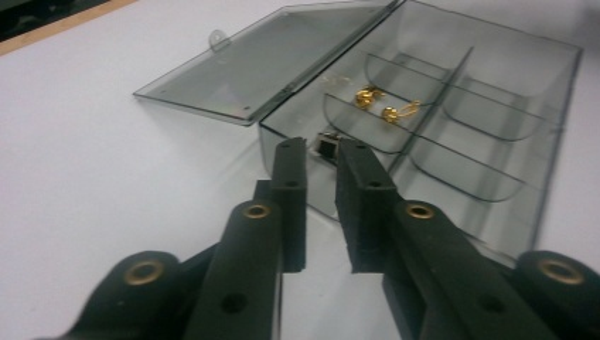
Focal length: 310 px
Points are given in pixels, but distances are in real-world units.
distance from pixel 508,146 to pixel 251,223 - 0.203 m
viewer distance to pixel 470,170 - 0.188 m
further back: pixel 190,193 or pixel 251,223 - pixel 190,193
